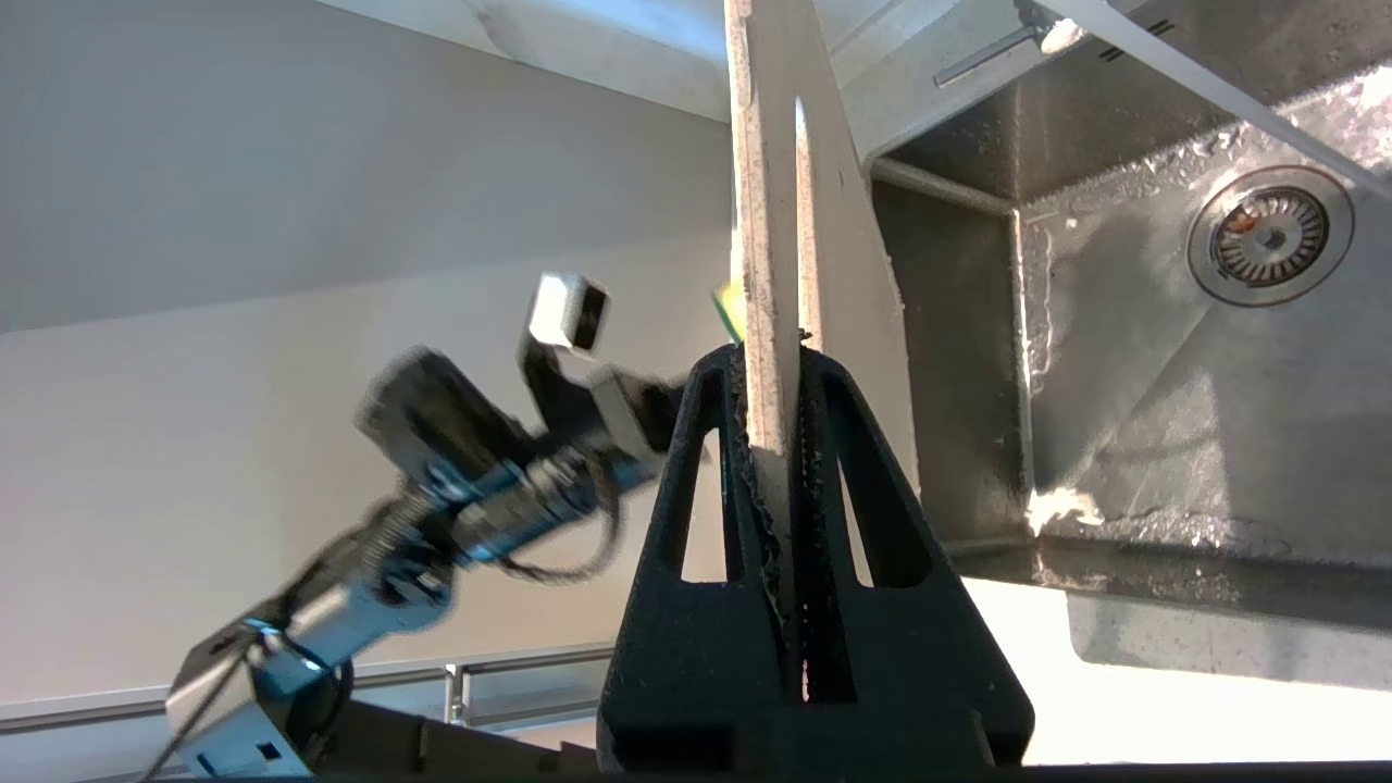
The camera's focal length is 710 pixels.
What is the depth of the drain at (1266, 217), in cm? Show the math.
True span ≈ 11.2 cm
Edge pixels: (1259, 171), (1281, 301)
Apparent span = √((1281 - 1259)² + (301 - 171)²) = 132 px
Depth = focal length × true span / apparent span = 710 × 11.2 / 132 = 60.2 cm
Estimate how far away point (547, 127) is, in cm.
71.4
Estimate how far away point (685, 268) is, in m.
0.791
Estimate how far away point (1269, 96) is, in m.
0.563
